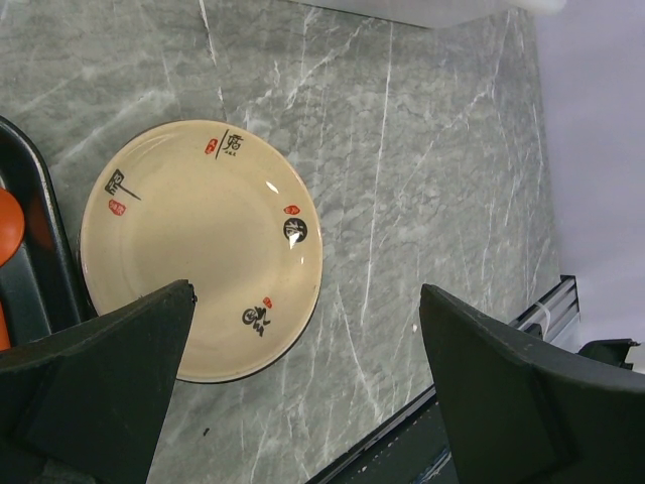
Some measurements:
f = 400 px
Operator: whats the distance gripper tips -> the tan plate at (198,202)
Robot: 125 mm
